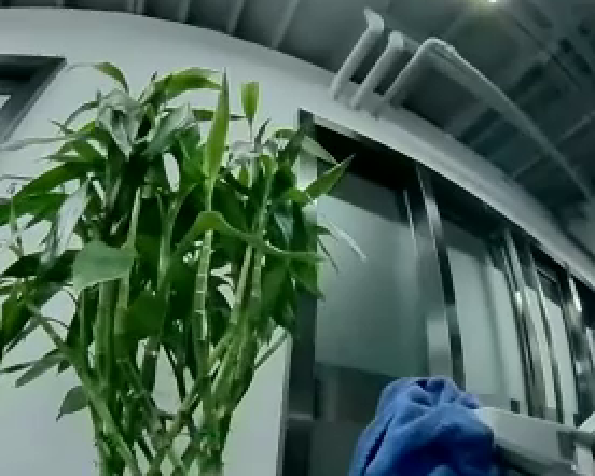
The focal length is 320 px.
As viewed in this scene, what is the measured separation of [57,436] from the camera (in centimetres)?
55.1

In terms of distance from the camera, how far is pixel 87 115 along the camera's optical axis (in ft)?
3.931

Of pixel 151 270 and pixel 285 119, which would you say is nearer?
pixel 151 270

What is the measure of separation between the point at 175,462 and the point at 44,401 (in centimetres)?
55.6

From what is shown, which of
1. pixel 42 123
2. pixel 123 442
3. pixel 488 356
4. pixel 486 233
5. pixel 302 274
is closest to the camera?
pixel 123 442

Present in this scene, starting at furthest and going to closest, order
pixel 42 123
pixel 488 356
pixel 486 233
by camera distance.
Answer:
pixel 486 233
pixel 488 356
pixel 42 123

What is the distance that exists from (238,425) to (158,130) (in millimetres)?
736

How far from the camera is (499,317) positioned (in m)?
1.682

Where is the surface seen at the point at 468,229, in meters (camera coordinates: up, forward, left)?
(0.098, 2.038, -1.064)

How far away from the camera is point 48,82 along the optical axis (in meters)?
1.241

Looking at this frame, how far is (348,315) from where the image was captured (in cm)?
122.6

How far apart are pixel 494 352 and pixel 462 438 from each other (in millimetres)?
1690

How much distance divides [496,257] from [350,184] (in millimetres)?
1119

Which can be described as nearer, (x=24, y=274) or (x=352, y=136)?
(x=24, y=274)

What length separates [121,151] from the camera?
1.285 ft

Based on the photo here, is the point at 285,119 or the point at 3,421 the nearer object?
the point at 3,421

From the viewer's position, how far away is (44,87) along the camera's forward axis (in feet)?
3.976

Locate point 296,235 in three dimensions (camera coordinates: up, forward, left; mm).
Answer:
(4, 587, 2)

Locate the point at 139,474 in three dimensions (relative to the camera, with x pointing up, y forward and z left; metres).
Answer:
(-0.282, 0.291, 0.192)

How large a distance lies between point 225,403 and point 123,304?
0.218 m

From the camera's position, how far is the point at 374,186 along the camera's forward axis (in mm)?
1808

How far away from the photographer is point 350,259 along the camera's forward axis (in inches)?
55.20

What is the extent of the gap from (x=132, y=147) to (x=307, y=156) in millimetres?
1191
